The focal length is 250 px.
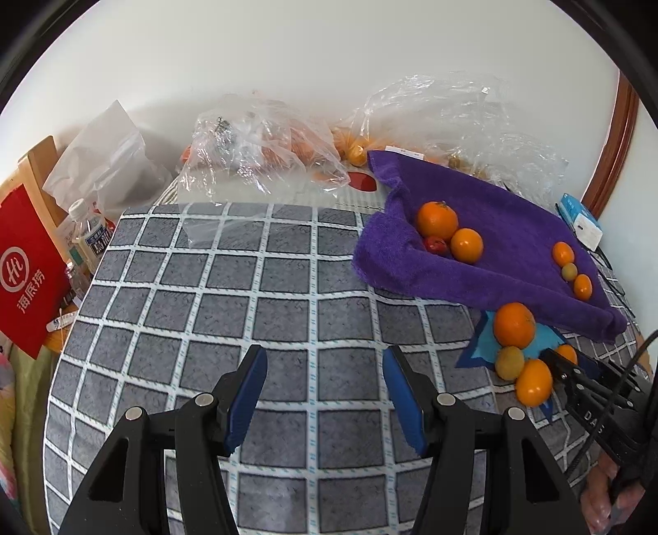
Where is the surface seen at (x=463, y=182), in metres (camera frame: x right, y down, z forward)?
(0.192, -0.144, 0.293)

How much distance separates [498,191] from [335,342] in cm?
33.3

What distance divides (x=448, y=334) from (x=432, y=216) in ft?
0.356

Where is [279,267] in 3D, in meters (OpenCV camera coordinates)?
(-0.036, -0.014, 0.195)

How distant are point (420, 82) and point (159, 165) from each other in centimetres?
46.1

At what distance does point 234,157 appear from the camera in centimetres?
23.6

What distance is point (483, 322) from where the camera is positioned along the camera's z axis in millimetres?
179

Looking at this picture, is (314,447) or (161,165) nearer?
(314,447)

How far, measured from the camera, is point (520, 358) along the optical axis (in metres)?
0.140

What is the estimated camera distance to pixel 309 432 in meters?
0.122

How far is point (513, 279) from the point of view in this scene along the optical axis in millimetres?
165

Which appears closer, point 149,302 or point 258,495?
point 258,495

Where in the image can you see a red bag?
(28, 267)

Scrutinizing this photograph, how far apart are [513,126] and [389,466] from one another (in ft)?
1.772

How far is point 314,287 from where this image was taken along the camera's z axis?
0.610 feet

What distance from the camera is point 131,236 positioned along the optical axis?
0.191 metres

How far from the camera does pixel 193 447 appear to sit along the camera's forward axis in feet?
0.167

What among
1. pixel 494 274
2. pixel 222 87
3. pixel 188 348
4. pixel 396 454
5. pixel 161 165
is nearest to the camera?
pixel 396 454

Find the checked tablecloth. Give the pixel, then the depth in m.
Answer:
(205, 288), 0.176 m
